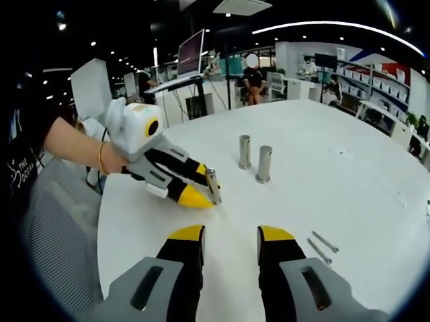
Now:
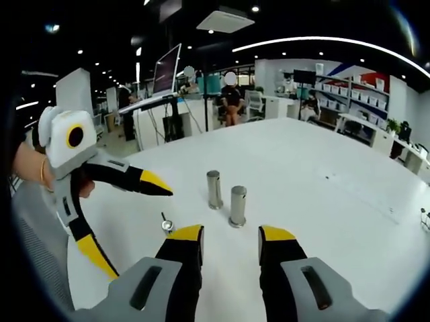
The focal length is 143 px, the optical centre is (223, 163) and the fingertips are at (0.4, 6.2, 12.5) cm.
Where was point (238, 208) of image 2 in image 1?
[264, 164]
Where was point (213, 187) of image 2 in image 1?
[244, 149]
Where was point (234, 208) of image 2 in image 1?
[261, 165]
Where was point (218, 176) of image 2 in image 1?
[248, 139]
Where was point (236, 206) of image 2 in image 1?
[263, 163]
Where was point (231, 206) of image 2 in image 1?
[259, 163]
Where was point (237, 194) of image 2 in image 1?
[264, 150]
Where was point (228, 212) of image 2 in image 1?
[256, 170]
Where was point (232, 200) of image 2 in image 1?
[260, 158]
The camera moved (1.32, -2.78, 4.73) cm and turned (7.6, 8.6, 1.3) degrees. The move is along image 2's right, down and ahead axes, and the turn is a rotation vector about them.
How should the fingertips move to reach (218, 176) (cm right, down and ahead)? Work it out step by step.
Same point in image 1: (248, 139)
Lens distortion: small
Without the rotation = (248, 139) rotated by (-7.6, -8.6, -1.3) degrees = (226, 158)
Disparity in y = 158 - 176 = -18 px
Pixels from centre = 158 - 163 = -5 px
Depth = (focal length * move down - pixels from centre * move ahead) / disparity = (143 * (-2.78) - (-5) * 4.73) / (-18) = (-397.54 - (-23.65)) / (-18) = -373.89 / (-18) = 20.8 cm
Right of the camera: about -0.9 cm
Down from the camera: about 1.8 cm
Offset = (right, down, depth) - fingertips = (-0.9, 1.8, 20.8) - (0.4, 6.2, 12.5) = (-1.3, -4.4, 8.3) cm
Between the fingers? no
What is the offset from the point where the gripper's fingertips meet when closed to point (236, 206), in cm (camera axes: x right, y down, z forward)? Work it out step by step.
Same point in image 1: (263, 163)
Lens distortion: too large to triangulate
Depth: about 17.8 cm
Right of the camera = (x - centre x) * depth / focal length = (236 - 223) * 17.8 / 143 = 1.6 cm
Down from the camera = (y - centre y) * depth / focal length = (206 - 163) * 17.8 / 143 = 5.4 cm
Offset = (right, down, depth) - fingertips = (1.6, 5.4, 17.8) - (0.4, 6.2, 12.5) = (1.2, -0.8, 5.3) cm
Between the fingers? no
